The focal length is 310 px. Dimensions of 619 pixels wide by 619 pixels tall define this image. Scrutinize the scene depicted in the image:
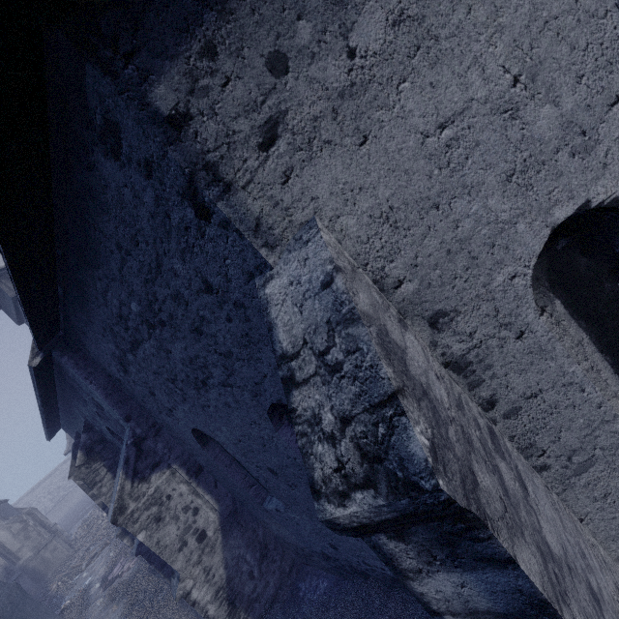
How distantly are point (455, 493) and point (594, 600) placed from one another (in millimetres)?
1424

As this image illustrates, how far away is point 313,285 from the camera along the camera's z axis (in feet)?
6.28

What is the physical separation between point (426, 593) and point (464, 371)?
1.37 metres

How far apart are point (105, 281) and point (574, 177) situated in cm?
468

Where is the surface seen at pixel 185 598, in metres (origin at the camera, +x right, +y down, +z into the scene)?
(-2.32, 5.40, 5.79)

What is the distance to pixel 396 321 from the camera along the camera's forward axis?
202cm

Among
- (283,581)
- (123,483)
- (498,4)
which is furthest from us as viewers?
(283,581)

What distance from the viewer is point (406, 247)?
2191mm

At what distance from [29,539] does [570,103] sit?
39.1 meters

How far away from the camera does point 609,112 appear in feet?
6.60

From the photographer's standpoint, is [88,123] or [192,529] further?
[192,529]

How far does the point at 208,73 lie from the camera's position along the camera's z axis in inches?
79.8

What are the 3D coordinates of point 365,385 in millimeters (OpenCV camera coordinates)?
(273, 372, 1517)

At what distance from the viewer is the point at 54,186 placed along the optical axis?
3.15m

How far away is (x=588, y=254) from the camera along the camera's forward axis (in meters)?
2.32

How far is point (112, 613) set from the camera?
12.1 metres

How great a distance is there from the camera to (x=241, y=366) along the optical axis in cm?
331

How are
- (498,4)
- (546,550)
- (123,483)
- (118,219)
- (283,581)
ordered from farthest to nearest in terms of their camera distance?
1. (283,581)
2. (123,483)
3. (118,219)
4. (498,4)
5. (546,550)

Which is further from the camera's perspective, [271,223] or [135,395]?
[135,395]

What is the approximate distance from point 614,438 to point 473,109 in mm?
2679

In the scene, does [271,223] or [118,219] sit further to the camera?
[118,219]

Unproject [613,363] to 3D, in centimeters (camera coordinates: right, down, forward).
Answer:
(236, 42, 240)

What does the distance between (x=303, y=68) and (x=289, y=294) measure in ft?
4.82
